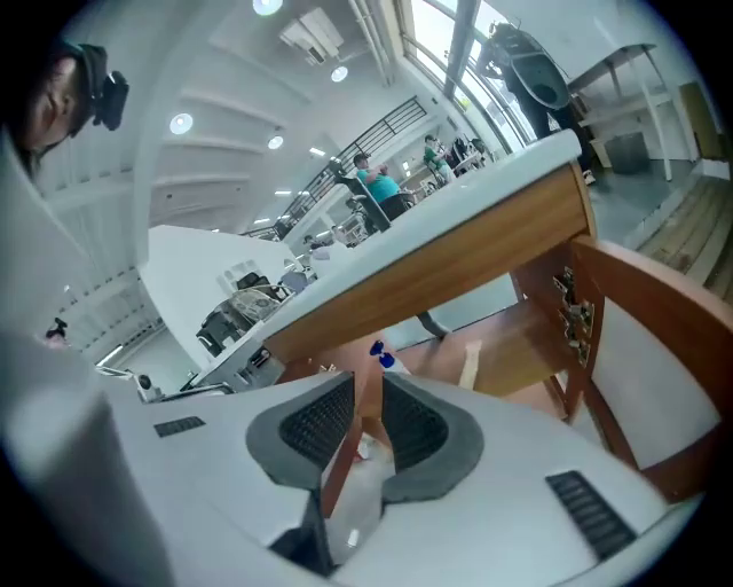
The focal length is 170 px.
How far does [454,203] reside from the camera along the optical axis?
0.14 metres

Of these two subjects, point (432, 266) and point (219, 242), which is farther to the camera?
point (219, 242)

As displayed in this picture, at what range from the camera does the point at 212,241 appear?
321.1 cm

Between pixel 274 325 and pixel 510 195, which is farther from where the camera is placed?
pixel 274 325

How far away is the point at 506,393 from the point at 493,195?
1.135 ft

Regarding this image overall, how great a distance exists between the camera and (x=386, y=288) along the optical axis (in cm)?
20.4

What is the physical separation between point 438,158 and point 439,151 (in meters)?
0.34

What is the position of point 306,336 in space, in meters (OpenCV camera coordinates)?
(-0.111, 0.088, 0.288)

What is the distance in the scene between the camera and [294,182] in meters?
5.71

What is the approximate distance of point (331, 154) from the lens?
535.7 cm

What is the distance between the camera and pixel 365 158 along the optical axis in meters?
2.30

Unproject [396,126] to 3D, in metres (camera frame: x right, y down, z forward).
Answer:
(0.842, -5.001, 4.262)

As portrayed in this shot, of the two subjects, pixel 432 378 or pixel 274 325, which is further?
pixel 432 378

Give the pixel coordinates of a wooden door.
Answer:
[641,377]

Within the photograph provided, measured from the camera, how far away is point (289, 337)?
1.002 feet

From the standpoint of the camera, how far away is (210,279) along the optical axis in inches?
111.48

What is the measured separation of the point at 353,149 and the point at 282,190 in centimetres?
302.6

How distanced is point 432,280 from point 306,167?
7.33 metres
